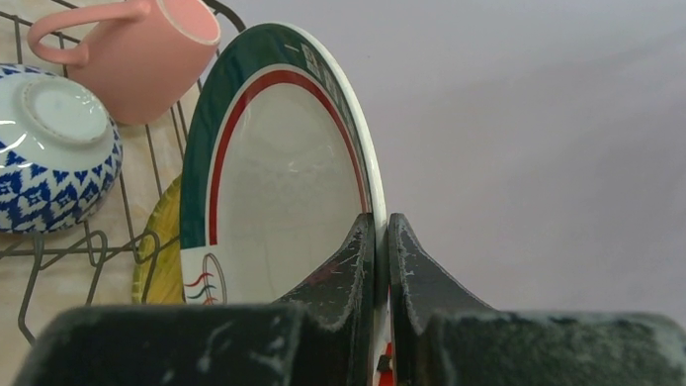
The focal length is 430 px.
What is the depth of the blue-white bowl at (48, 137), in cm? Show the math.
True span ~ 9.9 cm
Edges: (49, 73), (49, 231)
Apparent span = 231 - 73 = 158 px
Depth = focal length * true span / apparent span = 430 * 9.9 / 158 = 26.9 cm
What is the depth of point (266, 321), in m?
0.033
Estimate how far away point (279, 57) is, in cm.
19.1
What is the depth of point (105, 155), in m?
0.287
